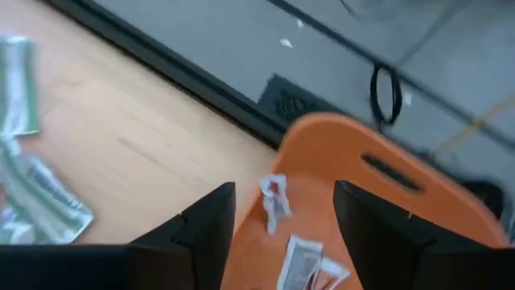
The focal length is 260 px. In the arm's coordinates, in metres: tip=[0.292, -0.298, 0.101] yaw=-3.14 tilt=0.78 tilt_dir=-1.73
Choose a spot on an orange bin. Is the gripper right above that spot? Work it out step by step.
Orange bin: at (327, 141)
Going straight down, the gripper lands at: (252, 220)
Offset right in the picture ~ 0.042 m
Offset up in the picture ~ 0.044 m
Picture right, in the arm's axes = (cos(yaw), sin(yaw)) = (cos(-3.14), sin(-3.14)) = (-1.000, -0.002)
Picture up, in the arm's axes = (-sin(yaw), cos(yaw)) = (0.002, -1.000)
Move = offset right * picture right + offset up * picture up = 0.042 * (-1.000, -0.002) + 0.044 * (0.002, -1.000) = (-0.042, -0.044) m
Goal = tip + move = (0.292, -0.298) + (-0.042, -0.044) = (0.250, -0.342) m
Length of the move = sqrt((-0.042)**2 + (-0.044)**2) = 0.061 m
Lined up (within 0.02 m)? 0.061 >= 0.02, so no
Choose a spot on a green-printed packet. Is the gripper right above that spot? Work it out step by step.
Green-printed packet: at (18, 92)
Going straight down, the gripper lands at: (252, 220)
Offset right in the picture ~ -0.182 m
Offset up in the picture ~ 0.088 m
Picture right, in the arm's axes = (cos(yaw), sin(yaw)) = (cos(-3.14), sin(-3.14)) = (-1.000, -0.002)
Picture up, in the arm's axes = (-sin(yaw), cos(yaw)) = (0.002, -1.000)
Move = offset right * picture right + offset up * picture up = -0.182 * (-1.000, -0.002) + 0.088 * (0.002, -1.000) = (0.182, -0.088) m
Goal = tip + move = (0.292, -0.298) + (0.182, -0.088) = (0.474, -0.386) m
Length of the move = sqrt(0.182**2 + (-0.088)**2) = 0.202 m
Lined up (within 0.02 m)? 0.202 >= 0.02, so no
